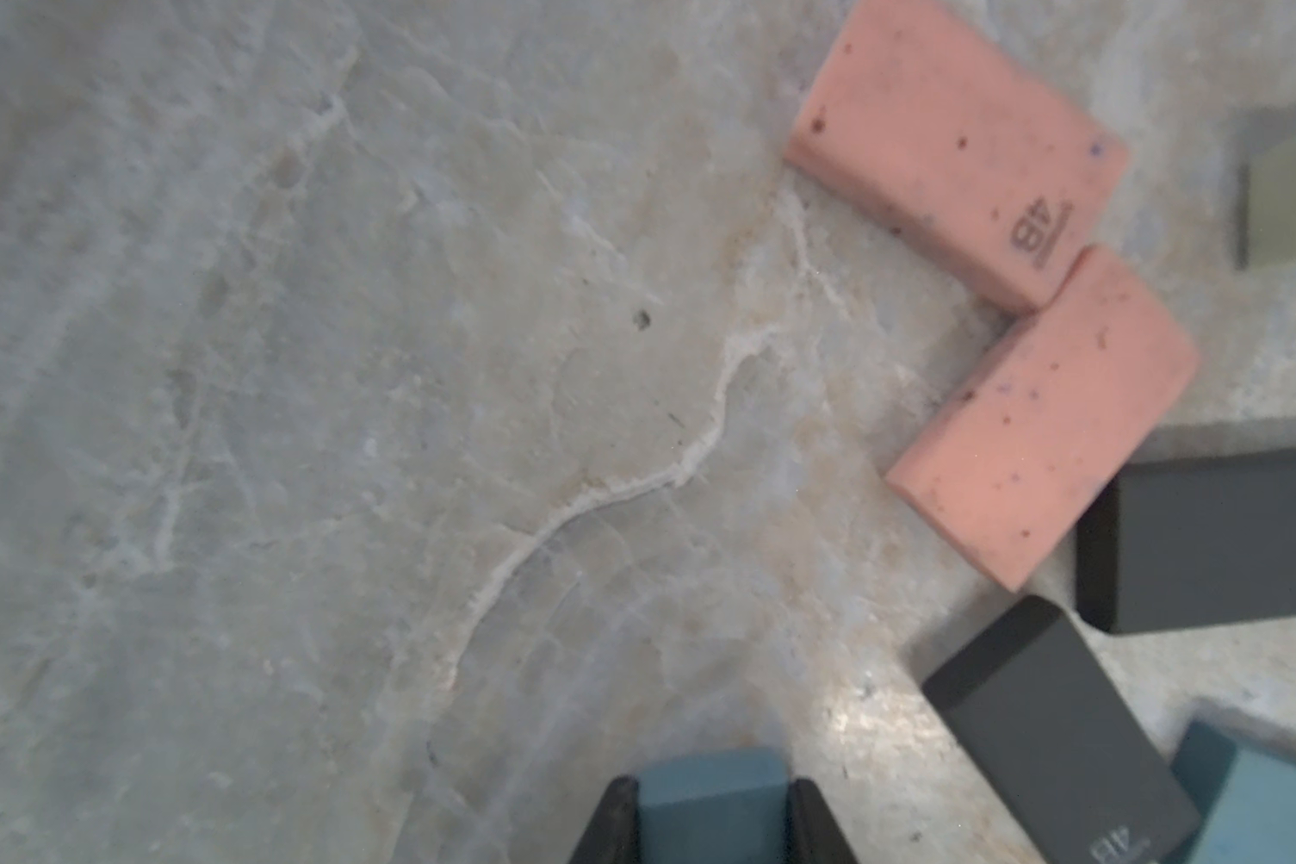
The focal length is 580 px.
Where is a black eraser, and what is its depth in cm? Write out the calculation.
Location: (1212, 541)
Endpoints: (1220, 457), (1236, 622)
Span in the image = √((1236 - 1220)² + (622 - 457)²) = 166 px
True span ≈ 2.5 cm
Distance from the camera = focal length × true span / span in the image = 580 × 2.5 / 166 = 8.7 cm
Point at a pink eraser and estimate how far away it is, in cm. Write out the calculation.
Location: (1016, 455)
Endpoints: (946, 538), (1152, 295)
Span in the image = √((1152 - 946)² + (538 - 295)²) = 319 px
True span ≈ 4.4 cm
Distance from the camera = focal length × true span / span in the image = 580 × 4.4 / 319 = 8.0 cm
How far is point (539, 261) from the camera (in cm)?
8.6
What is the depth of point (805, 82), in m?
0.09
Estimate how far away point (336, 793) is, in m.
0.09
